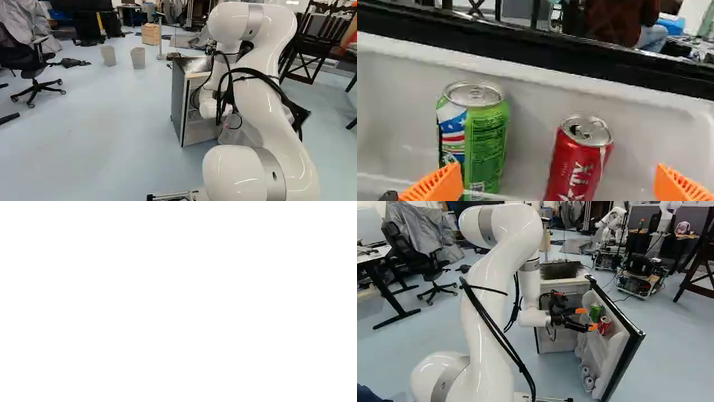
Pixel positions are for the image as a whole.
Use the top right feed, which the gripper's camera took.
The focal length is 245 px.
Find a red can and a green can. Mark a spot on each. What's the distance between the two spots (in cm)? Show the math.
Red can: pixel (579, 167), depth: about 22.4 cm
Green can: pixel (474, 139), depth: about 20.6 cm
Gap in the image plane: about 9.4 cm
Depth gap = 22.4 - 20.6 = 1.8 cm
Straight-line distance = sqrt(gap in the image plane^2 + depth gap^2) = sqrt(9.4^2 + 1.8^2) = 9.6 cm
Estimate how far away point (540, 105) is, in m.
0.26
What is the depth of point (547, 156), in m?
0.29
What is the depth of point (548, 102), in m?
0.26
